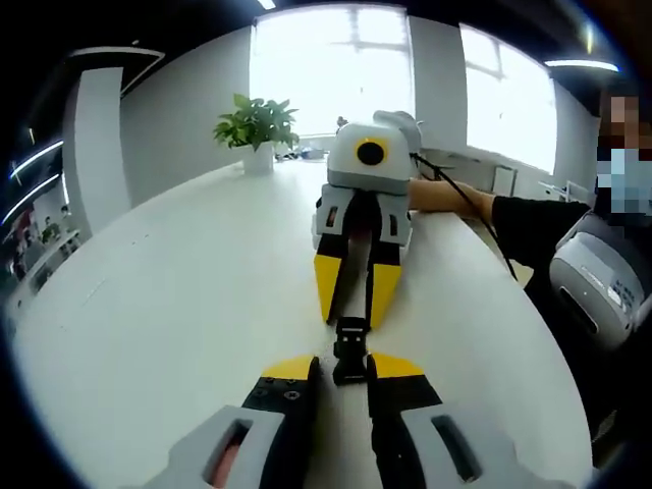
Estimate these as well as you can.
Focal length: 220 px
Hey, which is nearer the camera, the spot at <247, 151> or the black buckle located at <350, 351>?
the black buckle located at <350, 351>
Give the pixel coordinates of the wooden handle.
not in frame
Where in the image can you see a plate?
not in this picture
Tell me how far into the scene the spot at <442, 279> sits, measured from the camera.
19.2 cm
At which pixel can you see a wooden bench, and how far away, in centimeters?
wooden bench not visible
